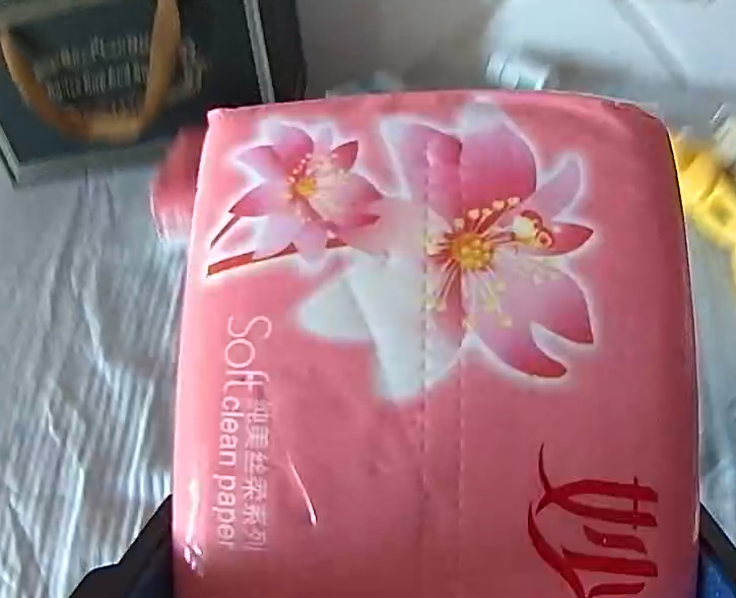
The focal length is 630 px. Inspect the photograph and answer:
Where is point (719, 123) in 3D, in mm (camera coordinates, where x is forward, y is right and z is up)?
(443, 285, 150)

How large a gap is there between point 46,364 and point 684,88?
0.54 metres

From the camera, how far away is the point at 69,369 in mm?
335

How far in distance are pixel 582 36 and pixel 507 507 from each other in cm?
47.7

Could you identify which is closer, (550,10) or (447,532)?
(447,532)

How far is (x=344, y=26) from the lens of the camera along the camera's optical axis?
1.524 ft

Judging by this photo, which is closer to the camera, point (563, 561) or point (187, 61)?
point (563, 561)

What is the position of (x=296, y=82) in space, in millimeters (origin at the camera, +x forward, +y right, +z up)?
(456, -56, 165)

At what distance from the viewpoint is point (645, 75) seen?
0.48 meters

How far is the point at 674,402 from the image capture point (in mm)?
86

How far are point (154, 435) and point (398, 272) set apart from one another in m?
0.25

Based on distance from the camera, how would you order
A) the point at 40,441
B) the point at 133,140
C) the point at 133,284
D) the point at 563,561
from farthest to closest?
1. the point at 133,140
2. the point at 133,284
3. the point at 40,441
4. the point at 563,561

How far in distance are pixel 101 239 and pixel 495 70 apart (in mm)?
322

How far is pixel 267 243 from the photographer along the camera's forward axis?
0.334ft

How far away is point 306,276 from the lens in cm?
9.9

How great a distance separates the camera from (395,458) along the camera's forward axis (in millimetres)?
89

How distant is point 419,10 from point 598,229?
0.42m

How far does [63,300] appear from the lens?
372mm

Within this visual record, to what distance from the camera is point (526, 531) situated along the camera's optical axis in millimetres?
83

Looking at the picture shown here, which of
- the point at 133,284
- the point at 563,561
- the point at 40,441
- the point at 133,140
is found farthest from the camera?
the point at 133,140

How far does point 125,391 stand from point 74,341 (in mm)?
57

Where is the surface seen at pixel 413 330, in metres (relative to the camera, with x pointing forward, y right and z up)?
(0.094, 0.007, -0.005)

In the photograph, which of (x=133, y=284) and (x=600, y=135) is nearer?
(x=600, y=135)
